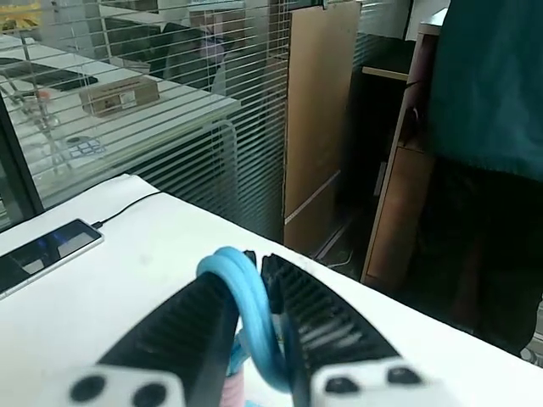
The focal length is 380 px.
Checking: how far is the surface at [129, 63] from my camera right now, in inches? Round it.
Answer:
around 29 in
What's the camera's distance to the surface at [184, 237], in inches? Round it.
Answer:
around 25 in
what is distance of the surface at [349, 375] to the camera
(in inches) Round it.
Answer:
around 3 in
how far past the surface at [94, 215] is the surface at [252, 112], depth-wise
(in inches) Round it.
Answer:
around 16 in
